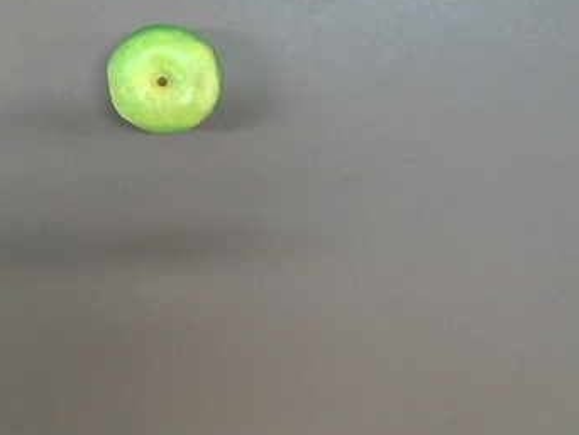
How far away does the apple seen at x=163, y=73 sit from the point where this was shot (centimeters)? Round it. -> 45cm, roughly.
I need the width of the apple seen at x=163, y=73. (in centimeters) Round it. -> It measures about 8cm.
